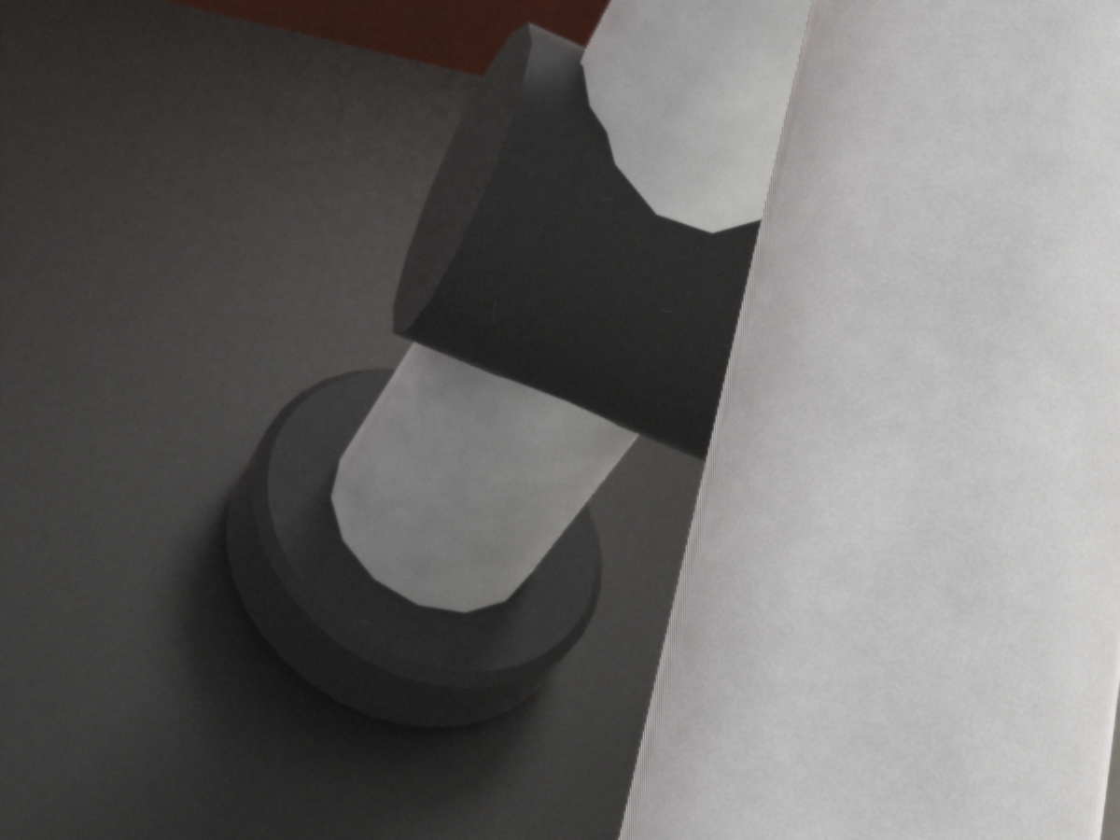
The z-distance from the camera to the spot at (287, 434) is 79.8 cm.
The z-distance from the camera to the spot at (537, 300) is 65.3 cm.
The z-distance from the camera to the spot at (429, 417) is 72.9 cm.
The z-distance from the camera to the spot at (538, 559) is 77.9 cm.
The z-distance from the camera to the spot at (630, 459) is 90.6 cm.
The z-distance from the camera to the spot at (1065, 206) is 40.3 cm.
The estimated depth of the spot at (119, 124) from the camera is 89.4 cm.
